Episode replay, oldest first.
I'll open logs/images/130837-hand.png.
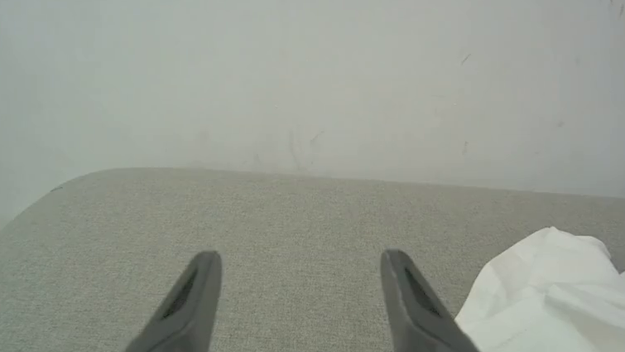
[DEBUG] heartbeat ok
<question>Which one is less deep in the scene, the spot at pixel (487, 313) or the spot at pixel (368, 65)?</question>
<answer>The spot at pixel (487, 313)</answer>
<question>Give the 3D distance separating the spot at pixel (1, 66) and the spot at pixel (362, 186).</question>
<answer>0.594 m</answer>
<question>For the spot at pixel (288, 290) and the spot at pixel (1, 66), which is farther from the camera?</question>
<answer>The spot at pixel (1, 66)</answer>
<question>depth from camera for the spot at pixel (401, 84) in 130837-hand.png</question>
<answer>0.582 m</answer>
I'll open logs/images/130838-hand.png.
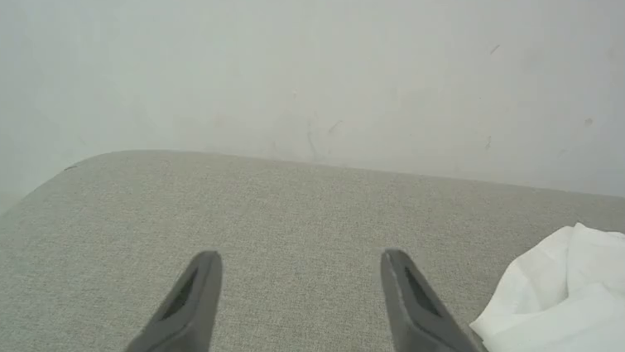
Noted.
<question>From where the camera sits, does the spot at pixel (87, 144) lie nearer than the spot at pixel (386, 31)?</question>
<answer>No</answer>
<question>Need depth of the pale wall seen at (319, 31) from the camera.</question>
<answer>0.556 m</answer>
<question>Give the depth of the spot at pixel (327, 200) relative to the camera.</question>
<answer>0.398 m</answer>
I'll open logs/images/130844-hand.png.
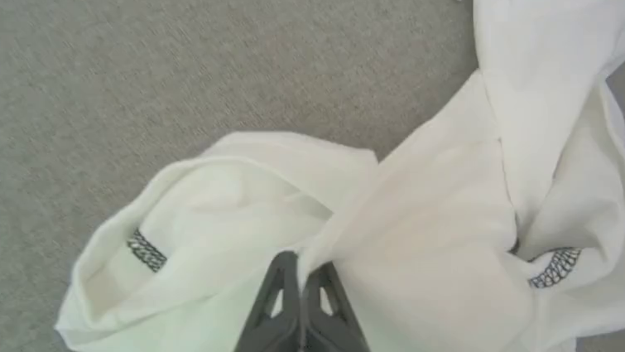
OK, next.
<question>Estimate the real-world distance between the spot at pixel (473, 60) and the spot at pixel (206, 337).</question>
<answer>0.190 m</answer>
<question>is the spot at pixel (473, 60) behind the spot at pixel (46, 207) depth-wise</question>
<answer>Yes</answer>
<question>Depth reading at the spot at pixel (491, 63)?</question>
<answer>0.183 m</answer>
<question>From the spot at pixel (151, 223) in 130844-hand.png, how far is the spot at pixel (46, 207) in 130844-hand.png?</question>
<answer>0.050 m</answer>
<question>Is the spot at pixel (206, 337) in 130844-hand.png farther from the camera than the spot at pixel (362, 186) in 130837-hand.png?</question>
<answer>No</answer>
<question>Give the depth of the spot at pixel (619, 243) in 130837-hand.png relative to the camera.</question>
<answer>0.359 m</answer>
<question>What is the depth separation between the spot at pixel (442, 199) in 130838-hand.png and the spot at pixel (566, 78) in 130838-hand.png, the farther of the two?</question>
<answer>0.134 m</answer>
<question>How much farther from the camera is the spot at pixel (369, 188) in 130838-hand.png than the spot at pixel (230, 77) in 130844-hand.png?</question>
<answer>0.230 m</answer>
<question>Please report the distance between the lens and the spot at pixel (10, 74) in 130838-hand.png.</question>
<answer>0.660 m</answer>
